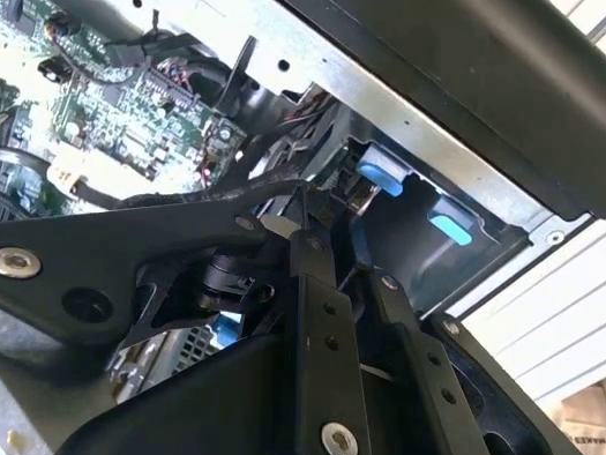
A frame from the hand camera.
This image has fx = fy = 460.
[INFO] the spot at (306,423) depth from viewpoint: 6.3 cm
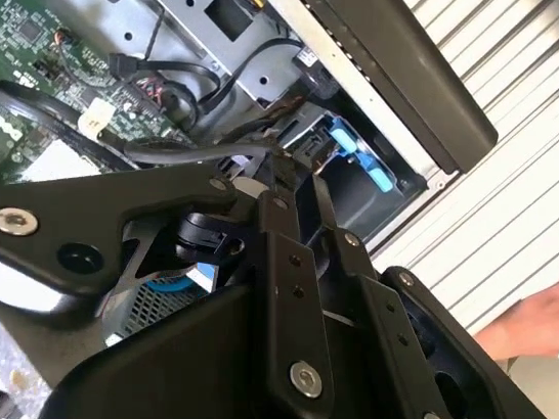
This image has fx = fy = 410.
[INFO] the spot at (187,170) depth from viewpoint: 10.6 cm
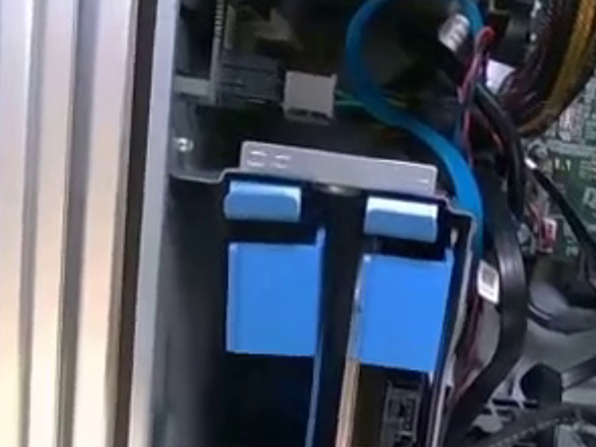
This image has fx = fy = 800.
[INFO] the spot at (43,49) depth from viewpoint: 34.6 cm
